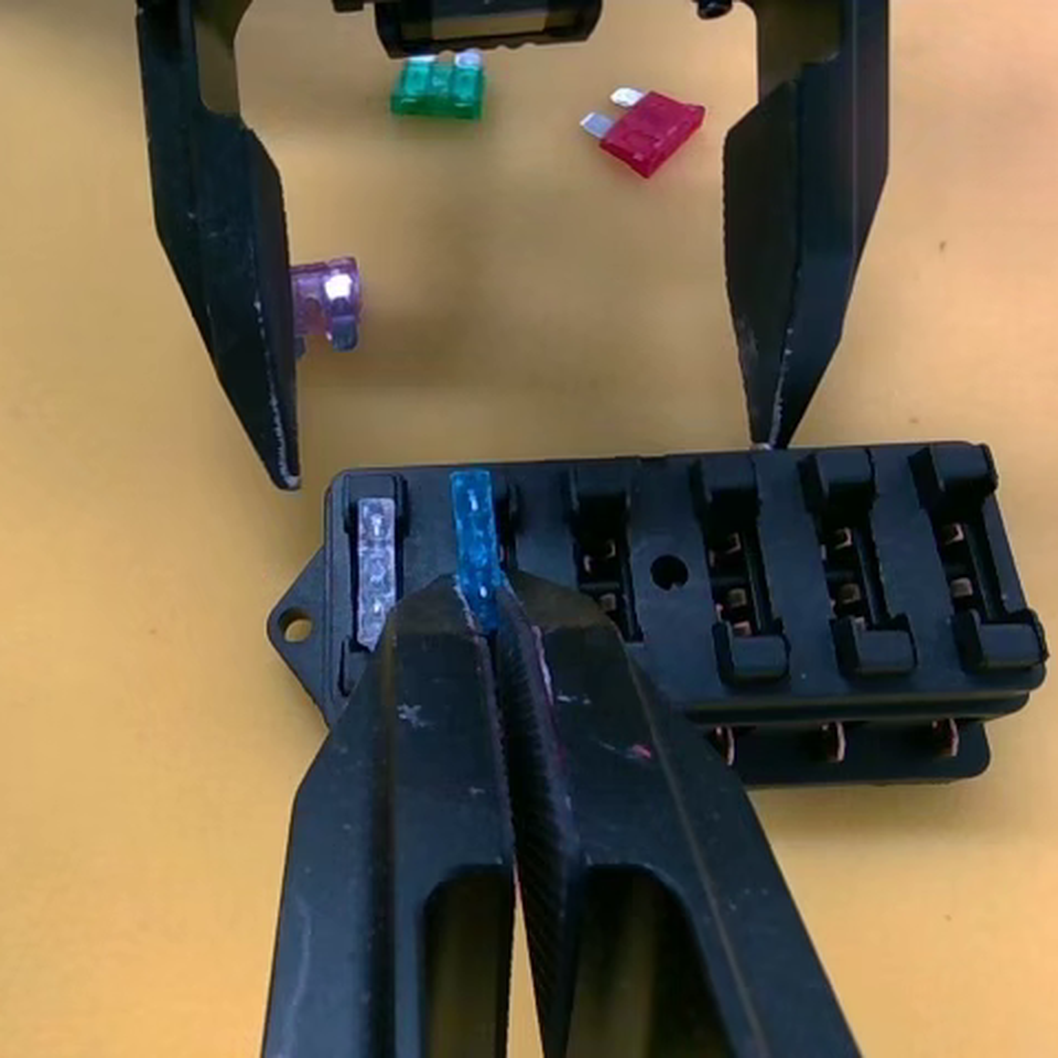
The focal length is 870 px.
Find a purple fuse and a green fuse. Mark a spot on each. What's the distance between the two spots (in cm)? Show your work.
Purple fuse: at (327, 285), depth ≈ 15.3 cm
Green fuse: at (435, 89), depth ≈ 17.2 cm
Gap in the image plane ≈ 4.9 cm
Depth gap = 17.2 - 15.3 = 1.9 cm
Straight-line distance = sqrt(gap in the image plane^2 + depth gap^2) = sqrt(4.9^2 + 1.9^2) = 5.3 cm
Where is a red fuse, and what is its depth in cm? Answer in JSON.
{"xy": [655, 122], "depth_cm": 16.7}
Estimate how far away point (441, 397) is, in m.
0.15
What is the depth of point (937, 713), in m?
0.11
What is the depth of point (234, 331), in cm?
12.1
